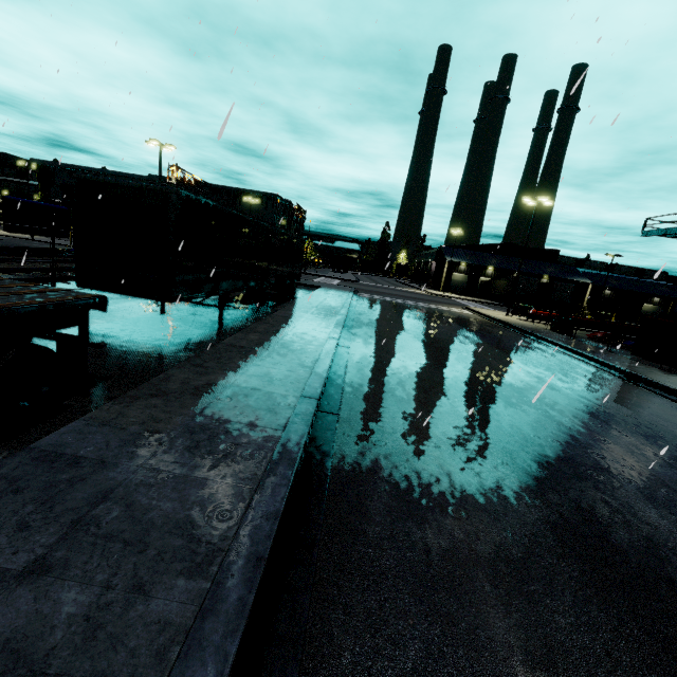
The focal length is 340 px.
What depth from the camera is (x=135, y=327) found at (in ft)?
33.7

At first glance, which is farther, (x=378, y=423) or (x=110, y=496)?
(x=378, y=423)

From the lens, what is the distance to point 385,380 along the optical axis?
845 centimetres

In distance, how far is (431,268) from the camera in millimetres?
68062

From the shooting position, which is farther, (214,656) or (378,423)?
(378,423)

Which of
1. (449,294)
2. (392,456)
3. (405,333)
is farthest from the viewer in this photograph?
(449,294)

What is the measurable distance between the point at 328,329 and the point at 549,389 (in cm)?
716

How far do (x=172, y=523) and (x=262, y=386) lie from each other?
10.9 feet

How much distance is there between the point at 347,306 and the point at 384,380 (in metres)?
11.2

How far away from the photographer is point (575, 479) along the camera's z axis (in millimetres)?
5230

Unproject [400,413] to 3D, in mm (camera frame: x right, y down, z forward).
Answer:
(1215, 1465, 6648)

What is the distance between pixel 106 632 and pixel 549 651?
320 cm

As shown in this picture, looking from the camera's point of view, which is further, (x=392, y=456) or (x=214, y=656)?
(x=392, y=456)

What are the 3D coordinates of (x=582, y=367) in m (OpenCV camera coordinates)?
(10.10, 1.20, 14.02)

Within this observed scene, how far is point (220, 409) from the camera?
5.07 m

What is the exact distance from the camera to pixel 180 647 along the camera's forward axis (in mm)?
2062

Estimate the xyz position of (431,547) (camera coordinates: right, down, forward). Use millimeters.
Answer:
(951, 2147, 3479)

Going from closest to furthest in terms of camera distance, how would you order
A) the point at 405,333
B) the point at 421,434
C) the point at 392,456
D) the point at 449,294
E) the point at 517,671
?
the point at 517,671 < the point at 392,456 < the point at 421,434 < the point at 405,333 < the point at 449,294

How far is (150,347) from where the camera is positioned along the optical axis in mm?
8703

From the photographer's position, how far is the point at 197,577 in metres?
2.51

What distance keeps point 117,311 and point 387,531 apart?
1201 centimetres

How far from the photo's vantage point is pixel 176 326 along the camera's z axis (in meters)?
11.1

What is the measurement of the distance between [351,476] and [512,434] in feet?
12.4
